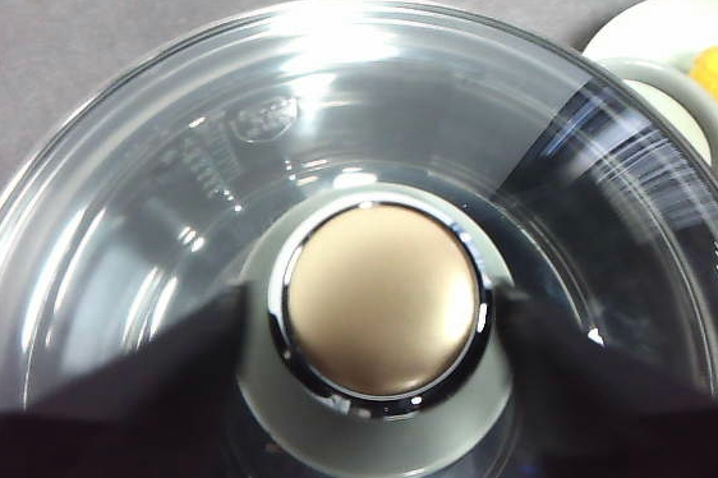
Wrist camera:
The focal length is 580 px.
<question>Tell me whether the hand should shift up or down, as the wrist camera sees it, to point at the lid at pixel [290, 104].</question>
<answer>up</answer>
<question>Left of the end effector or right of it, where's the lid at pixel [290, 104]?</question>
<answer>left</answer>
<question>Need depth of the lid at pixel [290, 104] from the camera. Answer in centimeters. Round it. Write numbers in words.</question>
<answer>twenty-one centimetres</answer>
